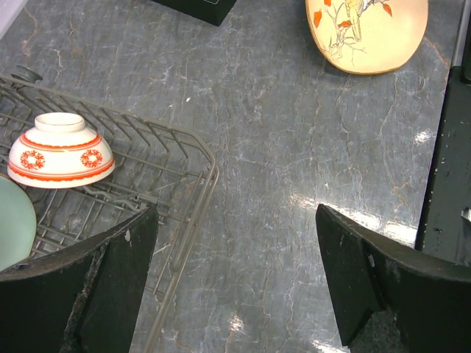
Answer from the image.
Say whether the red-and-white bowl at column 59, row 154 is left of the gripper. yes
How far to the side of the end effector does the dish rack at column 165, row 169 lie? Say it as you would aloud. left by four inches
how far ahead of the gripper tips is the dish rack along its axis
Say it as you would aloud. seven inches
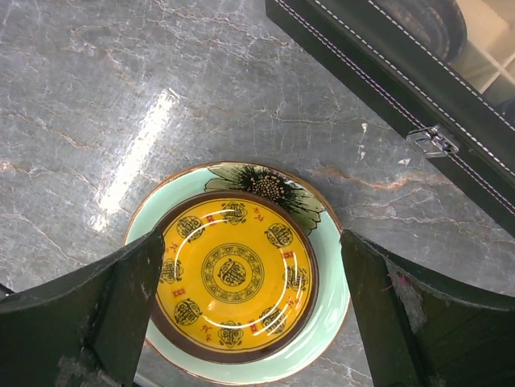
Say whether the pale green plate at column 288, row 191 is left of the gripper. no
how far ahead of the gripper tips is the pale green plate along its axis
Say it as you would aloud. three inches
